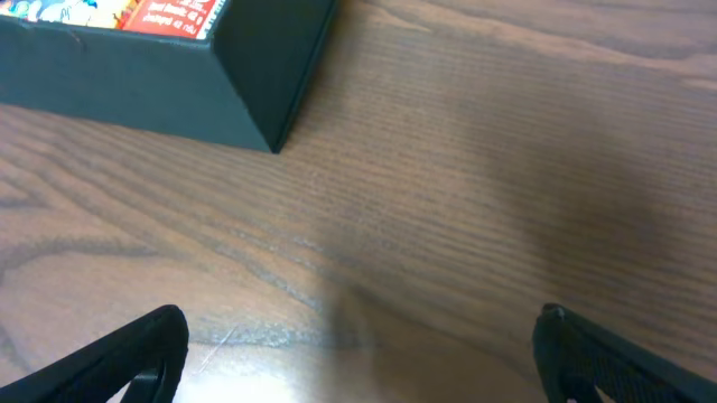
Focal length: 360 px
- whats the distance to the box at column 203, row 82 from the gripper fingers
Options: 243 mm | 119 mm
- 119 mm
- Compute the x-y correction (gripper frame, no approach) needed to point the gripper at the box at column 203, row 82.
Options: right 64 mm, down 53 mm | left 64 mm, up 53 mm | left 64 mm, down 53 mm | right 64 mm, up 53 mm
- left 64 mm, up 53 mm
